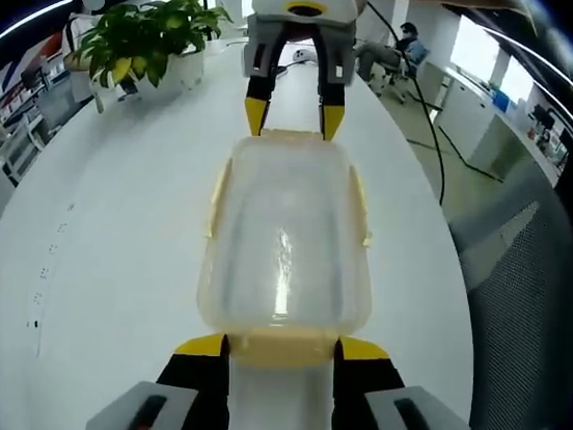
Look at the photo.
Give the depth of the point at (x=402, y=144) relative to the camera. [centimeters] 36.1
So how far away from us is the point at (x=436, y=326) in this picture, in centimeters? 17.2
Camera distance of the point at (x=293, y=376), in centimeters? 14.8
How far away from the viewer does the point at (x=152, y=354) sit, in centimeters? 14.6
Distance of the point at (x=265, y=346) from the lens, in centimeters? 10.3
